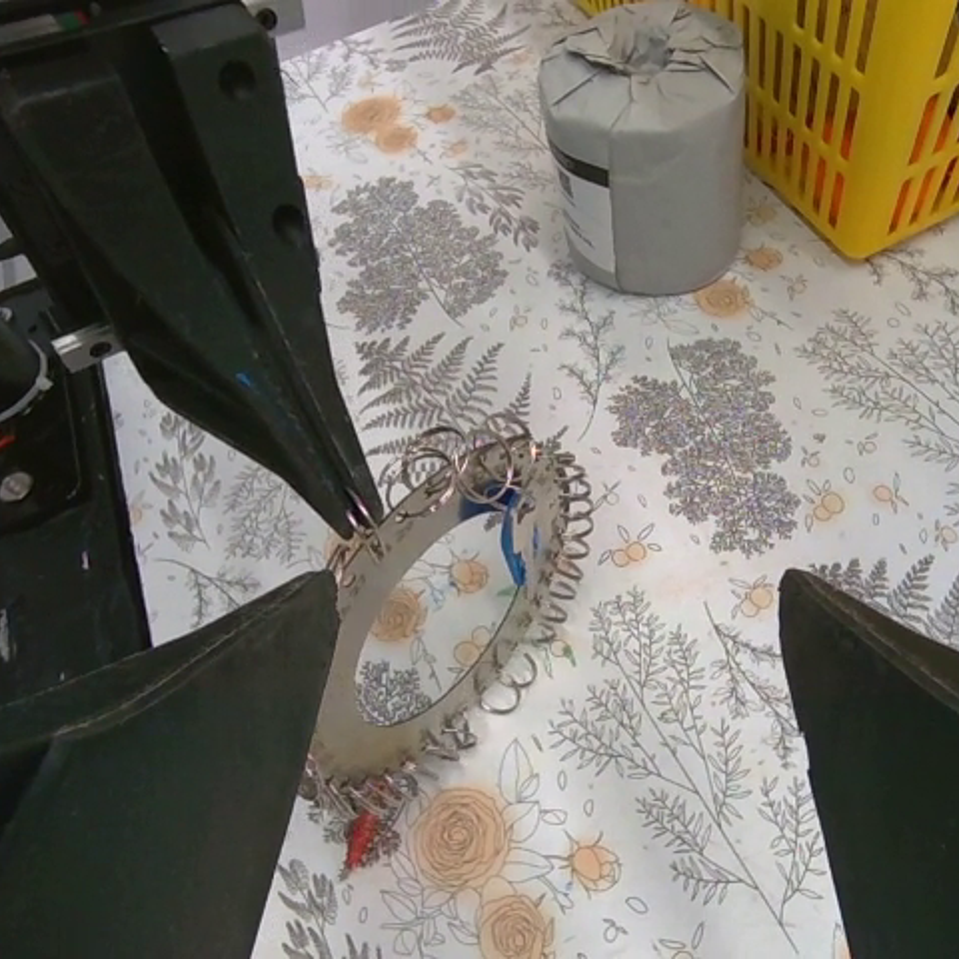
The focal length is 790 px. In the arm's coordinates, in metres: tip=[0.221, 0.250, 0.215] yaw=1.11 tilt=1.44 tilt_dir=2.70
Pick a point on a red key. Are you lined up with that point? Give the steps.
Red key: pixel (358, 842)
Where the gripper would land if it went straight down: (626, 801)
Gap right in the image ≈ -0.111 m
Gap up in the image ≈ -0.014 m
Image right, in the arm's axes = (cos(yaw), sin(yaw)) = (cos(1.11), sin(1.11)) = (0.445, 0.896)
Image up, in the arm's axes = (-sin(yaw), cos(yaw)) = (-0.896, 0.445)
Move = gap right × image right + gap up × image up = -0.111 × (0.445, 0.896) + (-0.014) × (-0.896, 0.445) = (-0.037, -0.106) m
Goal = tip + move = (0.221, 0.250) + (-0.037, -0.106) = (0.184, 0.144) m
Length of the move = √((-0.037)² + (-0.106)²) = 0.112 m
Lined up (within 0.02 m)? 0.112 ≥ 0.02, so no
